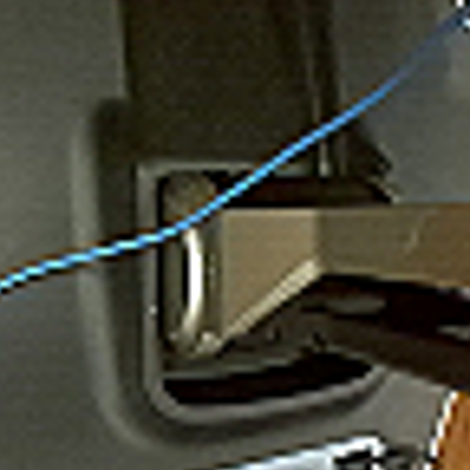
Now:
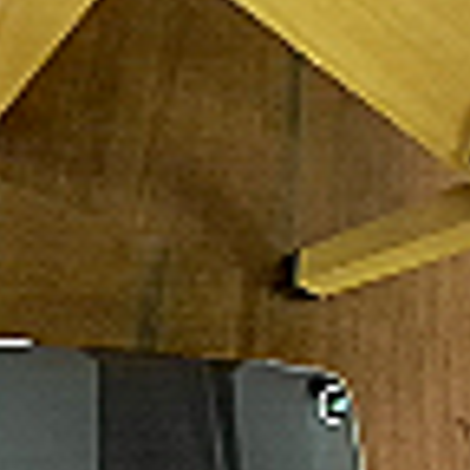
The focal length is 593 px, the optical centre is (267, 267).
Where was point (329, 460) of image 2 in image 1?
[467, 75]
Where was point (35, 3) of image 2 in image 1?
out of view
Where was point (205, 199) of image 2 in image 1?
out of view
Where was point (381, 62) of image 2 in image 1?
out of view
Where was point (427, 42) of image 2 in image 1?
out of view
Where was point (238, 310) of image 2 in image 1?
out of view
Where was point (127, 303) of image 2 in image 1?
out of view
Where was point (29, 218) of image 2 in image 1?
out of view
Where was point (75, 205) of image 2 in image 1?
out of view
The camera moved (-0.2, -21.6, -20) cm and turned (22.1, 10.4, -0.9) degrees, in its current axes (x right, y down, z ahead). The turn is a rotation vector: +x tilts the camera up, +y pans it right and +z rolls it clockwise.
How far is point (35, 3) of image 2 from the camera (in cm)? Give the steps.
Match in image 1: out of view, so can't triangulate
Depth by eye: about 64.9 cm
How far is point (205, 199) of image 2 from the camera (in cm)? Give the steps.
Match in image 1: out of view, so can't triangulate
Depth by eye: about 117.3 cm
